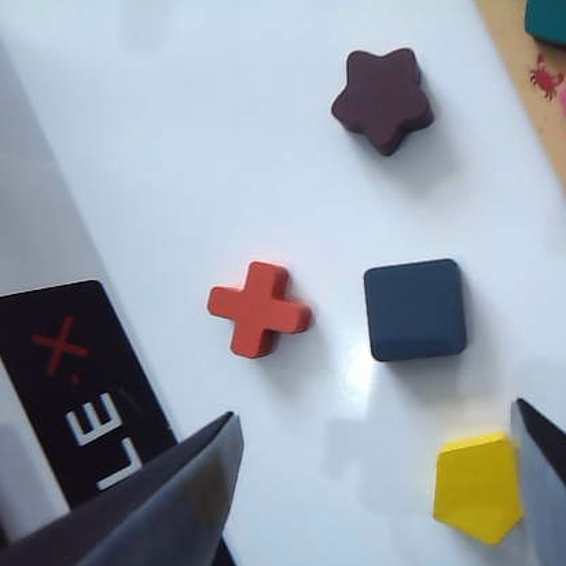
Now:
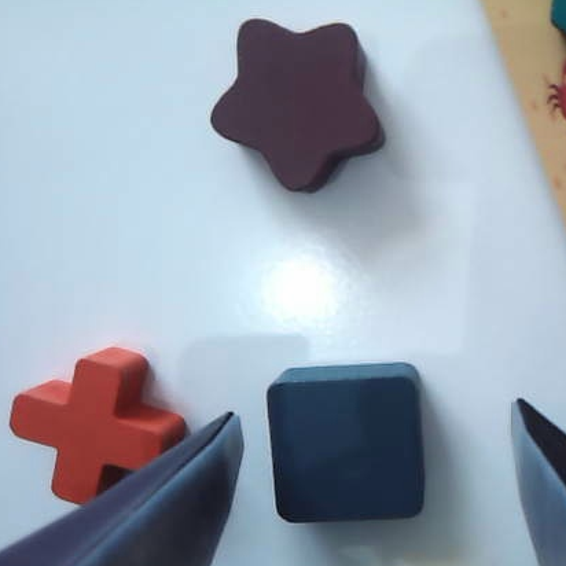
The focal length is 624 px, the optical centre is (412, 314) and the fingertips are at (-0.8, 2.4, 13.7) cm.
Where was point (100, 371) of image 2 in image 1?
[264, 268]
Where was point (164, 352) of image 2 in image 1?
[298, 265]
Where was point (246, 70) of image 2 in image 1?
[351, 81]
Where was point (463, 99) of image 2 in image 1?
[480, 87]
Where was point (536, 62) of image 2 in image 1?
[521, 58]
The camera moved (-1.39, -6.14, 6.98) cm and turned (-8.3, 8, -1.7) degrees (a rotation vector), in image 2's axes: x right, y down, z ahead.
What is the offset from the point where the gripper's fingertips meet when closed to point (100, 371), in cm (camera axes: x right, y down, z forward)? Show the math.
Same point in image 1: (264, 268)
Lens distortion: small
With the camera's turn undone = (264, 268) rotated by (8.3, -8, 1.7) degrees = (166, 165)
Shift in y = 165 − 371 = -206 px
Pixels from centre = 165 − 314 = -149 px
Depth = (focal length × move down − pixels from centre × move ahead) / shift = (624 × (-6.14) − (-149) × 6.98) / (-206) = (-3831.36 − (-1040.02)) / (-206) = -2791.34 / (-206) = 13.6 cm
Right of the camera = (x − centre x) × depth / focal length = (100 − 412) × 13.6 / 624 = -6.8 cm
Down from the camera = (y − centre y) × depth / focal length = (371 − 314) × 13.6 / 624 = 1.2 cm
Offset = (right, down, depth) − fingertips = (-6.8, 1.2, 13.6) − (-0.8, 2.4, 13.7) = (-6.0, -1.2, -0.1) cm
Between the fingers? no
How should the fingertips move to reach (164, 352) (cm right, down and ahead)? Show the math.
Same point in image 1: (298, 265)
Lens distortion: small
With the camera's turn undone = (298, 265) rotated by (8.3, -8, 1.7) degrees = (204, 164)
Shift in y = 164 − 352 = -188 px
Pixels from centre = 164 − 314 = -150 px
Depth = (focal length × move down − pixels from centre × move ahead) / shift = (624 × (-6.14) − (-150) × 6.98) / (-188) = (-3831.36 − (-1047)) / (-188) = -2784.36 / (-188) = 14.8 cm
Right of the camera = (x − centre x) × depth / focal length = (164 − 412) × 14.8 / 624 = -5.9 cm
Down from the camera = (y − centre y) × depth / focal length = (352 − 314) × 14.8 / 624 = 0.9 cm
Offset = (right, down, depth) − fingertips = (-5.9, 0.9, 14.8) − (-0.8, 2.4, 13.7) = (-5.1, -1.5, 1.1) cm
Between the fingers? no
